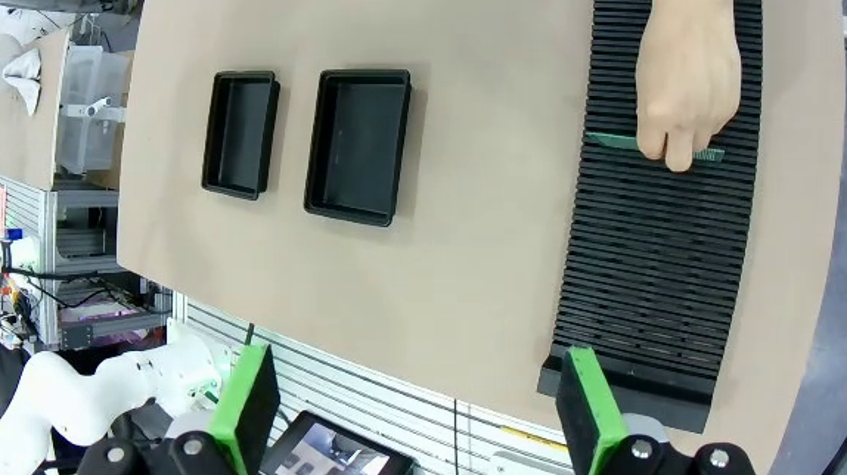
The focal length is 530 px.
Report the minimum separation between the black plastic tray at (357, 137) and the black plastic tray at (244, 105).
8.5 centimeters
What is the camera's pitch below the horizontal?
60 deg
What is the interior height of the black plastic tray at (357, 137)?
2.7 centimeters
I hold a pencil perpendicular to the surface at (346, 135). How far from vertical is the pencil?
2 deg
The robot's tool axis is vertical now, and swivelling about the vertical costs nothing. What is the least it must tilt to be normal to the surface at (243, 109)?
1 deg
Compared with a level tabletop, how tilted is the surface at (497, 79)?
0 deg
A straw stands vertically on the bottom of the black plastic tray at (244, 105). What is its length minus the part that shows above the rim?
2.8 centimeters
